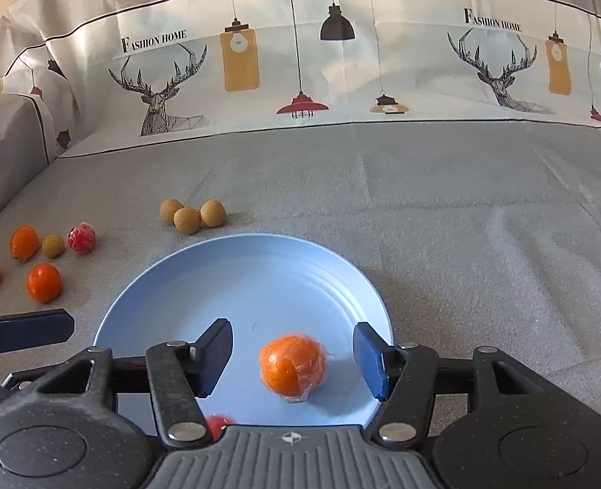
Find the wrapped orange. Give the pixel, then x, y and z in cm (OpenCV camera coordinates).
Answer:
[293, 366], at (-0.4, 6.5, 18.6)

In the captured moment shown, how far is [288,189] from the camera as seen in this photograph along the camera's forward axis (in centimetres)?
38.4

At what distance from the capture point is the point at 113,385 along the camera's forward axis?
0.070 metres

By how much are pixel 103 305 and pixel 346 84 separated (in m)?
0.495

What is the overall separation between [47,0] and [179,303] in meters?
0.702

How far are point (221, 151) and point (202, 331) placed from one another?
291 millimetres

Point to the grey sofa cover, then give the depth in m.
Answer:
[464,220], 0.322 m

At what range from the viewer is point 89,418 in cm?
5.1

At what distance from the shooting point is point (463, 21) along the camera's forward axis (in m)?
0.497

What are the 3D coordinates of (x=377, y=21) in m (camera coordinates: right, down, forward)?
(0.132, -0.374, 0.511)

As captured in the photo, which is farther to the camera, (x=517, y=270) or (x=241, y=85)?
(x=241, y=85)

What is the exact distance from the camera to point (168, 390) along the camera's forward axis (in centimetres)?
7.2

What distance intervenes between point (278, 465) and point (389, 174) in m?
0.373

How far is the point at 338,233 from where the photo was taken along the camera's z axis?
0.324m

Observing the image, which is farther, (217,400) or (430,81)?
(430,81)

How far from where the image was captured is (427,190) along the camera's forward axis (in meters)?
0.361

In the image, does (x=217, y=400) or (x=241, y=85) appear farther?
(x=241, y=85)

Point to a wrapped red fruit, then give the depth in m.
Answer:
(82, 238), 0.319 m

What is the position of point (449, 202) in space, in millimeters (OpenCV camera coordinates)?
(152, -43, 343)

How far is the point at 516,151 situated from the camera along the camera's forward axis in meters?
0.415
